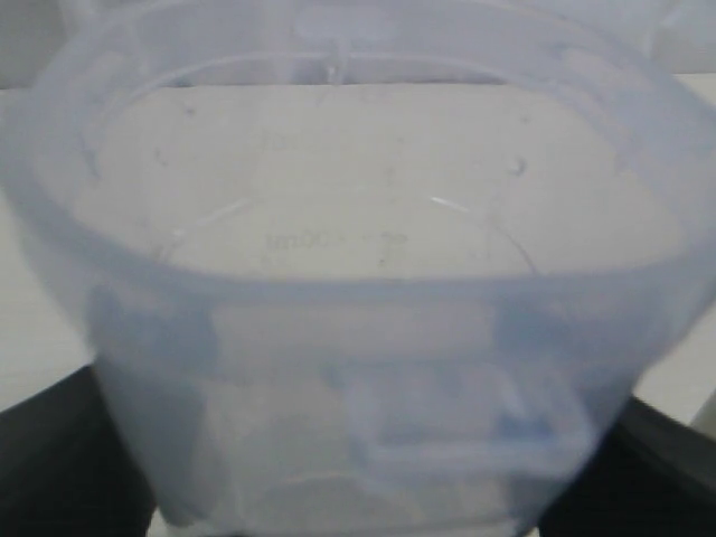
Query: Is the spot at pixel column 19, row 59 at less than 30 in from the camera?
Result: yes
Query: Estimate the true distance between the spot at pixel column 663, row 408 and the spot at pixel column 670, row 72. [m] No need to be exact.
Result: ~0.43 m
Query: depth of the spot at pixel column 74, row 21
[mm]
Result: I'd estimate 404 mm.
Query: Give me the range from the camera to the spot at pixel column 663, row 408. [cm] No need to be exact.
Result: Close to 23 cm.
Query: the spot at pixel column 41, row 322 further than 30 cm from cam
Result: no
